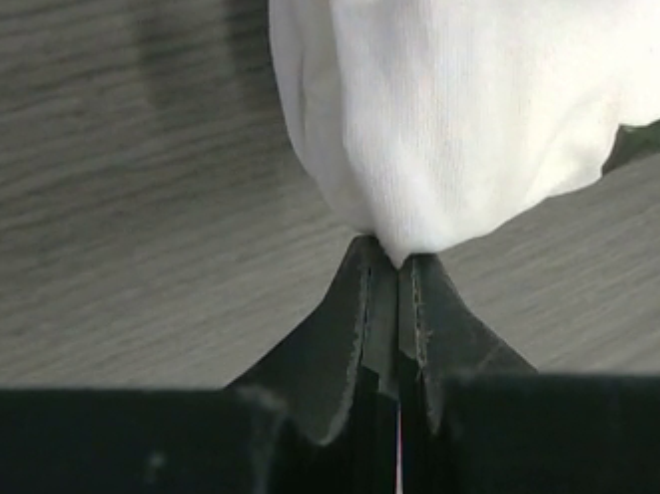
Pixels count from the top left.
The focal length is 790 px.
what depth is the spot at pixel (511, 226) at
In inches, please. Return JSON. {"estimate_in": 8.1}
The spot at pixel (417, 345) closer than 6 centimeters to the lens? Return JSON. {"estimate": false}
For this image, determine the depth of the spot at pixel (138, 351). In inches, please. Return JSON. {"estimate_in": 6.9}
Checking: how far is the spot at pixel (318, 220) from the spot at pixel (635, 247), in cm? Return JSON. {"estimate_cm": 11.1}
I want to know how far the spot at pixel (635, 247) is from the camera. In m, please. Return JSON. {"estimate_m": 0.234}
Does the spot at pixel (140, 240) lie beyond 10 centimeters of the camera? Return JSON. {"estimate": true}
